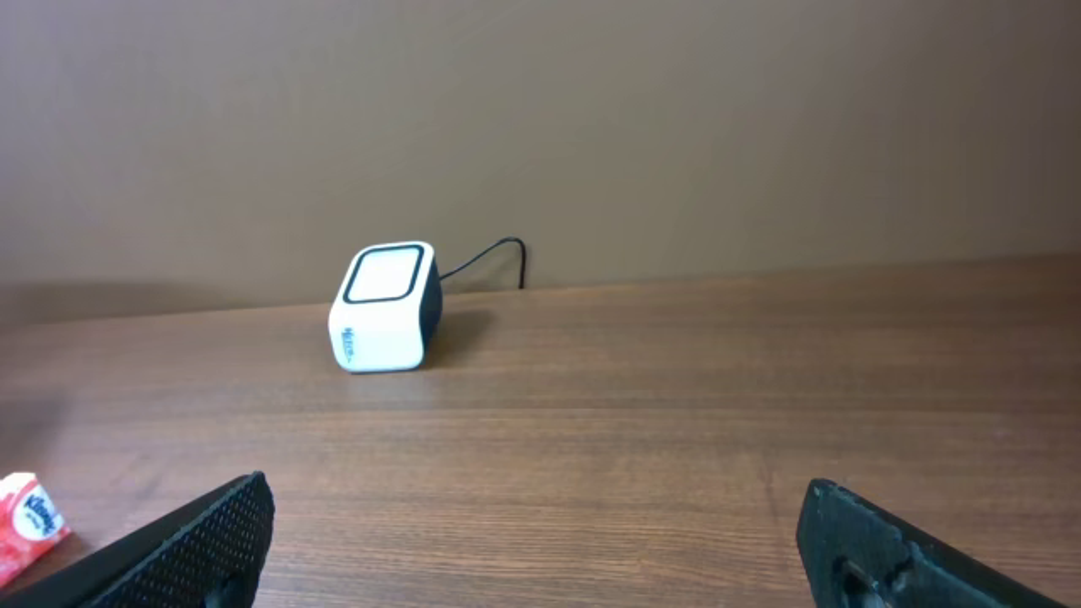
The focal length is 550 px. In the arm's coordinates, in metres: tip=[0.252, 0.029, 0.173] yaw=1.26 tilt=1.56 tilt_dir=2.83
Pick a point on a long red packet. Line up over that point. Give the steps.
Long red packet: pixel (36, 529)
Where the gripper would land: below the picture
Error right in the picture ~ -0.348 m
Error up in the picture ~ 0.181 m
Picture right, in the arm's axes = (cos(yaw), sin(yaw)) = (cos(1.26), sin(1.26)) = (0.306, 0.952)
Picture up, in the arm's axes = (-sin(yaw), cos(yaw)) = (-0.952, 0.306)
Move = error right * picture right + error up * picture up = -0.348 * (0.306, 0.952) + 0.181 * (-0.952, 0.306) = (-0.279, -0.276) m
New position = tip + move = (0.252, 0.029) + (-0.279, -0.276) = (-0.027, -0.247) m
Distance to move = sqrt((-0.279)**2 + (-0.276)**2) = 0.392 m
Already lined up (within 0.02 m)? 0.392 >= 0.02, so no
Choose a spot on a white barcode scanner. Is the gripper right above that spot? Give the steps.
White barcode scanner: pixel (389, 304)
Where the gripper would land: below the picture
Error right in the picture ~ -0.154 m
Error up in the picture ~ 0.382 m
Picture right, in the arm's axes = (cos(yaw), sin(yaw)) = (cos(1.26), sin(1.26)) = (0.306, 0.952)
Picture up, in the arm's axes = (-sin(yaw), cos(yaw)) = (-0.952, 0.306)
Move = error right * picture right + error up * picture up = -0.154 * (0.306, 0.952) + 0.382 * (-0.952, 0.306) = (-0.411, -0.030) m
New position = tip + move = (0.252, 0.029) + (-0.411, -0.030) = (-0.159, -0.001) m
Distance to move = sqrt((-0.411)**2 + (-0.030)**2) = 0.412 m
Lined up (within 0.02 m)? 0.412 >= 0.02, so no
